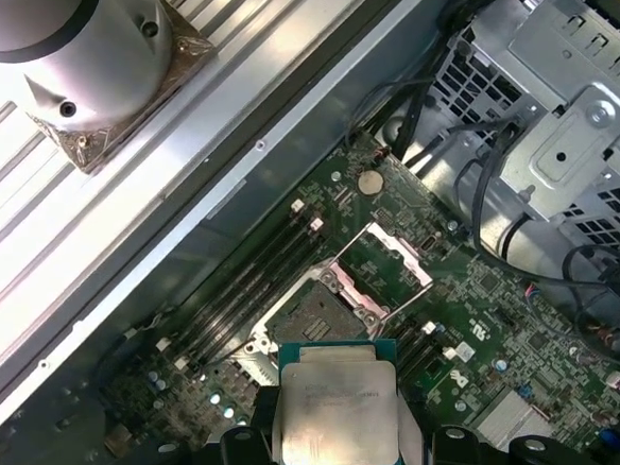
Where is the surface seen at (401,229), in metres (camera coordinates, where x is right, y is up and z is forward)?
(0.073, 0.002, 0.335)

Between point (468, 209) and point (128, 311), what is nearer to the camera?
point (128, 311)

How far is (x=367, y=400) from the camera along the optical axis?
0.152 meters

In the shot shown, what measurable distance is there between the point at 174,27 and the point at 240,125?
0.769ft

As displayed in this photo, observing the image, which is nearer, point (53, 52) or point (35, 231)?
point (53, 52)

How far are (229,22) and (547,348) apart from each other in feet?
1.262

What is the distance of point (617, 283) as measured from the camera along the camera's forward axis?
26.9 cm

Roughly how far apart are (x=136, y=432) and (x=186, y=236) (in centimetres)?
21.1

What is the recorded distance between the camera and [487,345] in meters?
0.324

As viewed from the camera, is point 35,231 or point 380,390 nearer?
point 380,390

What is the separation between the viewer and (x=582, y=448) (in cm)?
31.4

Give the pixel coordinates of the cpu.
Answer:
(338,417)

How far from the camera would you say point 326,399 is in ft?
0.503

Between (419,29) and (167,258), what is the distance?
0.218 metres

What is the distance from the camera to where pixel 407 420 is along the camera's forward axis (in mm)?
135

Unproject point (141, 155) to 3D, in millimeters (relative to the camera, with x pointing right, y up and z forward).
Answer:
(-148, 68, 374)

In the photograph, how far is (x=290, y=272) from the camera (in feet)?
1.090

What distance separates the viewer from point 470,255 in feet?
1.086
